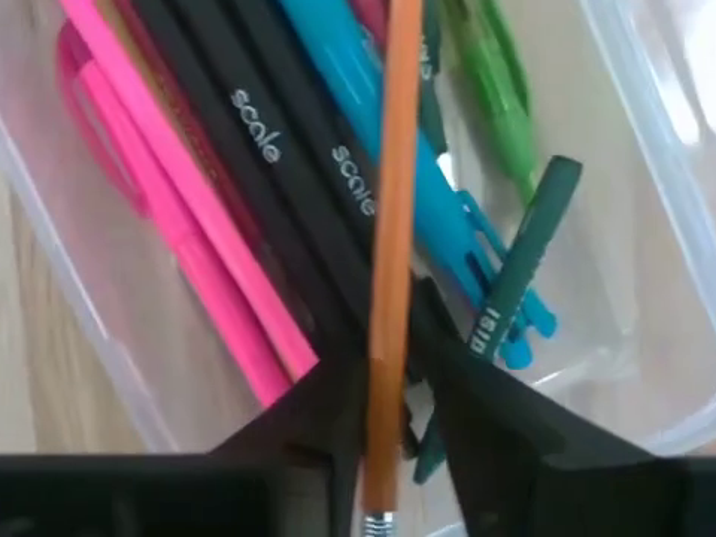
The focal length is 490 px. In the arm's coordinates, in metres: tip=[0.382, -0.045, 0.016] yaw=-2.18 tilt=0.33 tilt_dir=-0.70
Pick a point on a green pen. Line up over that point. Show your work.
Green pen: pixel (488, 54)
Where the gripper would land: (400, 355)
Offset right in the picture ≈ 0.025 m
Offset up in the picture ≈ 0.075 m
Picture right, in the arm's axes = (cos(yaw), sin(yaw)) = (cos(-2.18), sin(-2.18)) = (-0.572, -0.820)
Picture up, in the arm's axes = (-sin(yaw), cos(yaw)) = (0.820, -0.572)
Move = offset right × picture right + offset up × picture up = 0.025 × (-0.572, -0.820) + 0.075 × (0.820, -0.572) = (0.047, -0.063) m
New position = tip + move = (0.382, -0.045) + (0.047, -0.063) = (0.429, -0.108) m
Distance to move = √(0.047² + (-0.063)²) = 0.079 m
Lined up to begin with (within 0.02 m)? 0.079 ≥ 0.02, so no
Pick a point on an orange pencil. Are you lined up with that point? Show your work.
Orange pencil: pixel (402, 73)
Where the gripper would land: (400, 355)
Offset right in the picture ≈ 0.000 m
Offset up in the picture ≈ 0.060 m
Picture right, in the arm's axes = (cos(yaw), sin(yaw)) = (cos(-2.18), sin(-2.18)) = (-0.572, -0.820)
Picture up, in the arm's axes = (-sin(yaw), cos(yaw)) = (0.820, -0.572)
Move = offset right × picture right + offset up × picture up = 0.000 × (-0.572, -0.820) + 0.060 × (0.820, -0.572) = (0.049, -0.034) m
New position = tip + move = (0.382, -0.045) + (0.049, -0.034) = (0.431, -0.079) m
Distance to move = √(0.049² + (-0.034)²) = 0.060 m
Lined up (within 0.02 m)? 0.060 ≥ 0.02, so no
